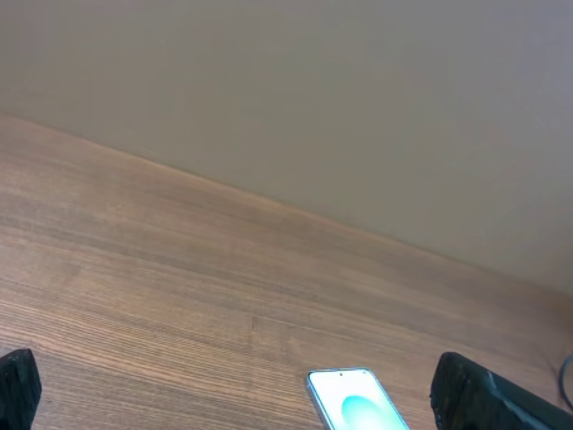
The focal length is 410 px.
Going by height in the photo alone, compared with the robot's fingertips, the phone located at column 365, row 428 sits lower.
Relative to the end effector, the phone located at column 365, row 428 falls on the right.
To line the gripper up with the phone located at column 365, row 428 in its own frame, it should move 0.10 metres right and 0.20 metres down.
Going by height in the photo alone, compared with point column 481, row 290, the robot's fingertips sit lower.
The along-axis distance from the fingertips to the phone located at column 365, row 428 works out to 0.14 metres.
